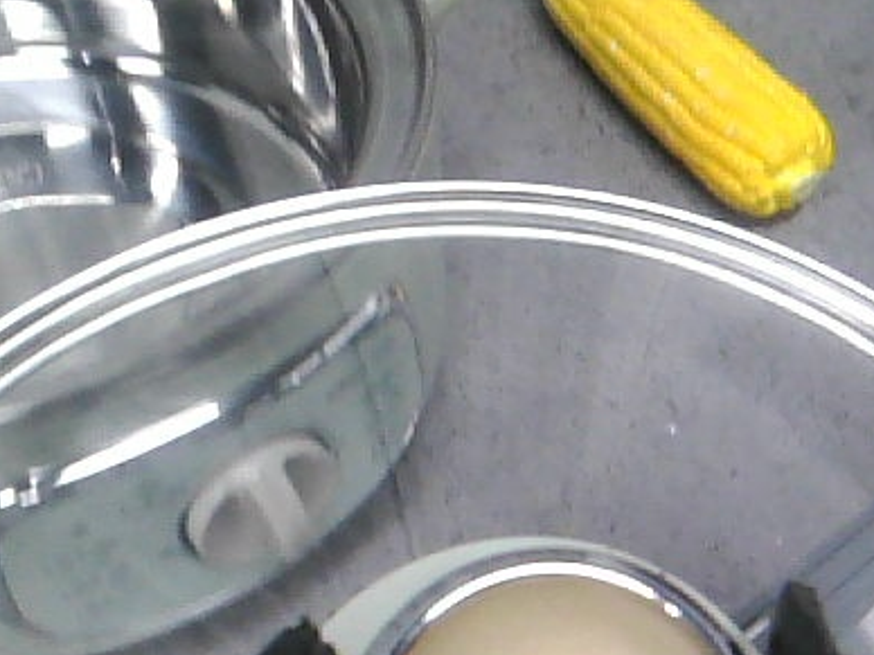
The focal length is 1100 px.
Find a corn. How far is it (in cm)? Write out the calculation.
Pixel: (721, 111)
Endpoints: (642, 118), (728, 32)
Apparent span = sqrt((728 - 642)^2 + (118 - 32)^2) = 122 px
True span: about 4.7 cm
Depth = focal length * true span / apparent span = 1100 * 4.7 / 122 = 42.4 cm
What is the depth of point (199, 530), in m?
0.256
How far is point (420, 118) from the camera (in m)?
0.272
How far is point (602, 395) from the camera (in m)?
0.414
